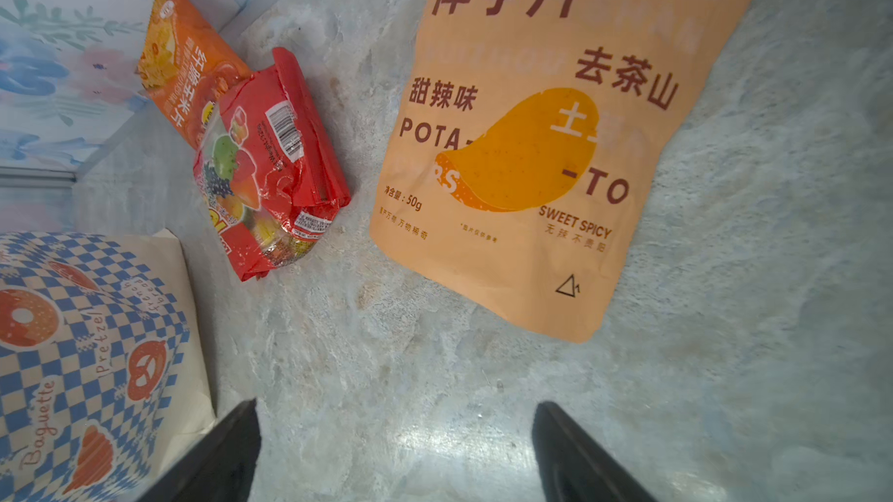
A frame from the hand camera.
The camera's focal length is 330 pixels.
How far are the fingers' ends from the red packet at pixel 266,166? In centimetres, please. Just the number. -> 23.4
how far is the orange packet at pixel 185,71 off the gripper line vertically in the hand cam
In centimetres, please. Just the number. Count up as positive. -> +7.4
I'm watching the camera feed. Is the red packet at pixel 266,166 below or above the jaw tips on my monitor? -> above
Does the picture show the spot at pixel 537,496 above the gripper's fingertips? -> no
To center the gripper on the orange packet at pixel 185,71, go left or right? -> left
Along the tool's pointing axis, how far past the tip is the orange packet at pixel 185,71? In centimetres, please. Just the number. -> 31.5
